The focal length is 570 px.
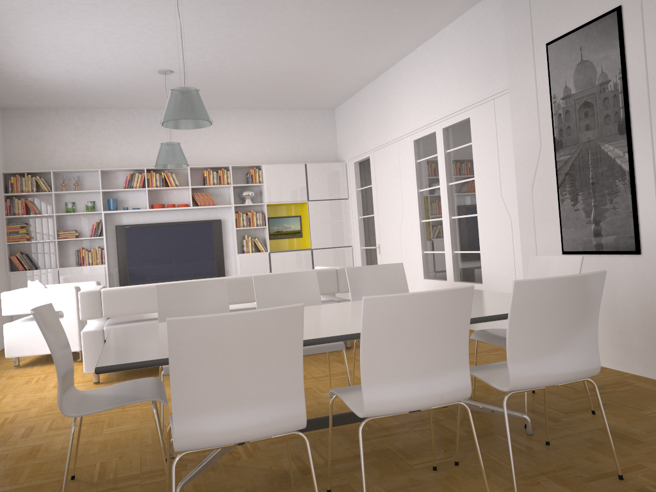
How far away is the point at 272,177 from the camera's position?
953 cm

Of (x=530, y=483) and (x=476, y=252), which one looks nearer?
(x=530, y=483)

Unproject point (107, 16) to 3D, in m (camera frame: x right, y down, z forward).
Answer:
(-2.17, -2.15, 5.60)

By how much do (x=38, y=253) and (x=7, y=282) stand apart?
2.14ft

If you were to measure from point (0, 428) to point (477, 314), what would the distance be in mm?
3385

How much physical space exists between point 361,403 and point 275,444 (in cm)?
112

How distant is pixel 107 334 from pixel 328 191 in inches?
212

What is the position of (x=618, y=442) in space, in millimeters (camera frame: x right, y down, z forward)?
(1486, 1069, 2905)

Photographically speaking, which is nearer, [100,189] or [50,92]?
[50,92]

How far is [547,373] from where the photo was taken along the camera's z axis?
2396mm

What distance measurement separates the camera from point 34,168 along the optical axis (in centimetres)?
875

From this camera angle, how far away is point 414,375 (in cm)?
221

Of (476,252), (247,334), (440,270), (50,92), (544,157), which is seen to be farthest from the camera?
(50,92)

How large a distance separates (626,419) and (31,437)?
12.1ft

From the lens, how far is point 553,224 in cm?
486

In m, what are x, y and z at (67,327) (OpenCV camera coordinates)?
(-2.85, 1.02, 6.21)

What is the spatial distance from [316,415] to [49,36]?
4.91 m

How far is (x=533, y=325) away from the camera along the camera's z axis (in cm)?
238

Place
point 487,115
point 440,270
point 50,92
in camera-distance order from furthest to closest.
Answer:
1. point 50,92
2. point 440,270
3. point 487,115

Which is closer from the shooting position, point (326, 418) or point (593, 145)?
point (326, 418)

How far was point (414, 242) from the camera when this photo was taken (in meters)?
7.70

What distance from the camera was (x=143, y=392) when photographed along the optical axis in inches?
108

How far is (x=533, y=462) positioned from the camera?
8.99 feet
